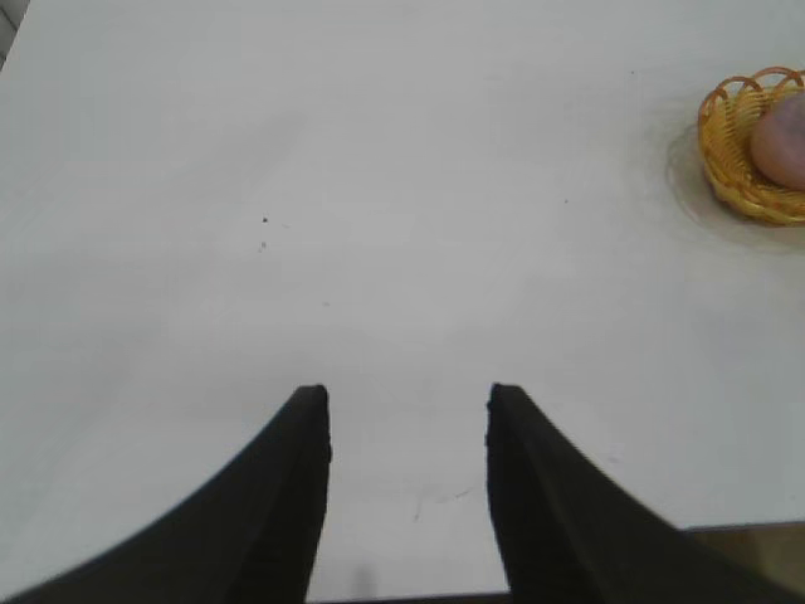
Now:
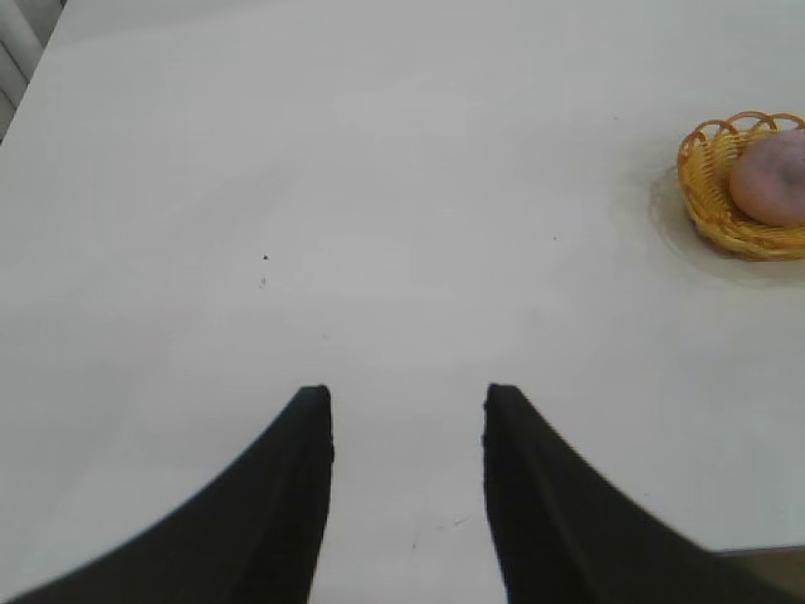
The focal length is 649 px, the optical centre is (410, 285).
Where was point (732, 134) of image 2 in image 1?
[756, 91]
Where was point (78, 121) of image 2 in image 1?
[70, 73]
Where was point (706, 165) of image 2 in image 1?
[727, 124]
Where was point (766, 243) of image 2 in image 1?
[787, 209]
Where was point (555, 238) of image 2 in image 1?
[566, 201]
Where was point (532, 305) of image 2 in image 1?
[541, 271]
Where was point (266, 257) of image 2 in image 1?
[265, 219]
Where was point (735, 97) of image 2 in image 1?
[759, 51]
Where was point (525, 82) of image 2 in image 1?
[538, 33]
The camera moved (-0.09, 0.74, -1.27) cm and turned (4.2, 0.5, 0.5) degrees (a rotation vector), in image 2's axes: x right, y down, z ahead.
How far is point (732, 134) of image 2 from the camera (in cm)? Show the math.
Same point in image 1: (756, 91)
Lens distortion: small
With the camera's turn undone = (756, 91) rotated by (-4.2, -0.5, -0.5) degrees = (741, 140)
Shift in x = 741 - 732 = 9 px, too small to triangulate
Depth: about 45.0 cm
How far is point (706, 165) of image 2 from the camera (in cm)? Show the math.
Same point in image 1: (727, 124)
Lens distortion: small
With the camera's turn undone = (727, 124) rotated by (-4.2, -0.5, -0.5) degrees = (714, 172)
Shift in x = 714 - 706 = 8 px, too small to triangulate
Depth: about 44.0 cm
